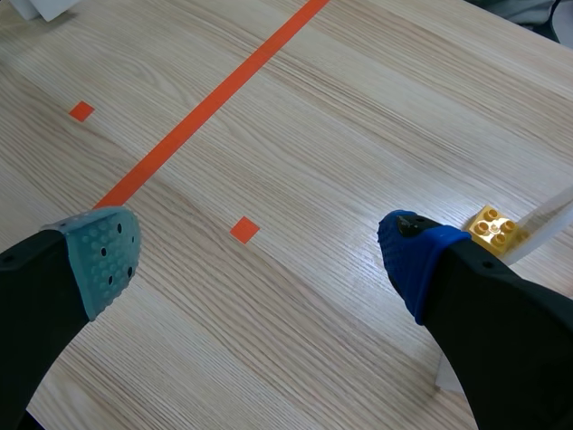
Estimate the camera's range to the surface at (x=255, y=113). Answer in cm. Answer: 36.6cm
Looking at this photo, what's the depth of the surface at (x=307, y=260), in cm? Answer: 30.8cm
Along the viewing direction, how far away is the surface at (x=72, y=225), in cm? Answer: 9.4cm
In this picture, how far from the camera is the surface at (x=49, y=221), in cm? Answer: 32.2cm
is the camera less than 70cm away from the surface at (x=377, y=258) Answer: yes
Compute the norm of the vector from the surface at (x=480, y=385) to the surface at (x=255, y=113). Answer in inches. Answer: 13.0in
